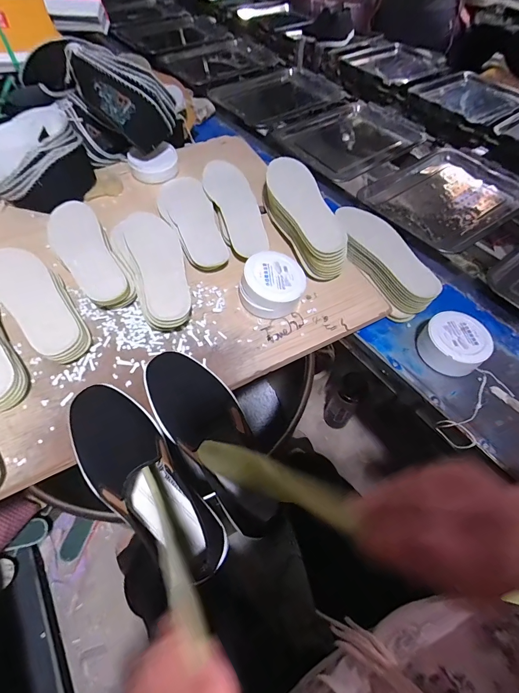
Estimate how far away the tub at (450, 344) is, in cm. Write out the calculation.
Endpoints: (429, 319), (478, 368)
Actual size ≈ 11.5 cm
Size in pixels = √((478 - 429)² + (368 - 319)²) = 69 px
Focal length ≈ 340 px
Depth = focal length × actual size / size in pixels = 340 × 11.5 / 69 = 56.7 cm
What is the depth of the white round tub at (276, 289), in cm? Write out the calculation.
Endpoints: (272, 251), (272, 319)
Actual size ≈ 11.3 cm
Size in pixels = 319 - 251 = 68 px
Depth = focal length × actual size / size in pixels = 340 × 11.3 / 68 = 56.5 cm
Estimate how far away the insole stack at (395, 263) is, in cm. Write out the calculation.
Endpoints: (346, 206), (421, 312)
Actual size ≈ 25.1 cm
Size in pixels = √((421 - 346)² + (312 - 206)²) = 130 px
Depth = focal length × actual size / size in pixels = 340 × 25.1 / 130 = 65.6 cm
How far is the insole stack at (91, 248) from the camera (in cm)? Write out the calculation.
Endpoints: (58, 206), (116, 308)
Actual size ≈ 19.7 cm
Size in pixels = √((116 - 58)² + (308 - 206)²) = 117 px
Depth = focal length × actual size / size in pixels = 340 × 19.7 / 117 = 57.2 cm
